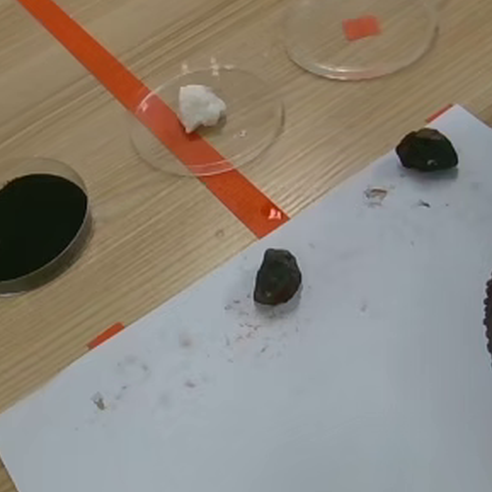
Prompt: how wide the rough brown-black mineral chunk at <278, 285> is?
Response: 0.021 meters

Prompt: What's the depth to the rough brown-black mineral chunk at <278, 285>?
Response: 0.309 meters

